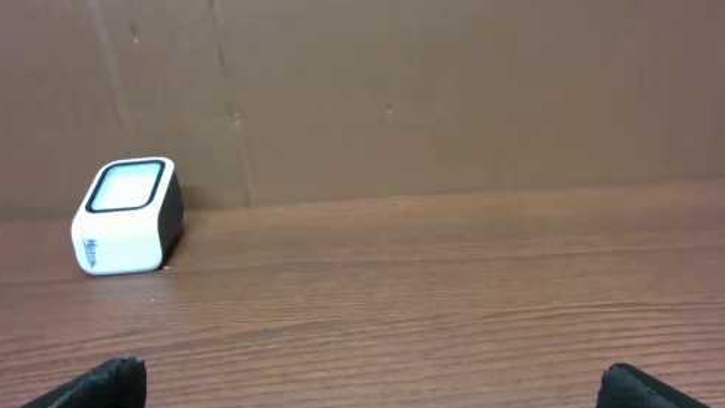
Identify the one closer to the camera: pixel (x=498, y=300) or pixel (x=173, y=91).
1. pixel (x=173, y=91)
2. pixel (x=498, y=300)
2.
Estimate the distance that separates pixel (x=41, y=141) and pixel (x=426, y=71).
1. 23.8 centimetres
2. 105.9 centimetres
3. 11.3 centimetres
4. 50.2 centimetres
4.
How far is pixel (x=41, y=141) from me, looking through this camera?
1. 17.5 centimetres
2. 33.0 centimetres
3. 9.3 centimetres
4. 62.4 centimetres
4.
Estimate depth: pixel (x=34, y=77).
1. 58.8 centimetres
2. 27.7 centimetres
1.
Tell me the distance between the camera and pixel (x=319, y=138).
1. 23.7 centimetres
2. 98.2 centimetres
3. 38.1 centimetres
4. 61.1 centimetres
4.
Please report the distance between the lens and pixel (x=323, y=126).
1. 28.9 centimetres
2. 264.2 centimetres
3. 126.4 centimetres
4. 60.5 centimetres
4.
Let me know the depth of pixel (x=426, y=71).
1. 91.9 centimetres
2. 57.3 centimetres
2.
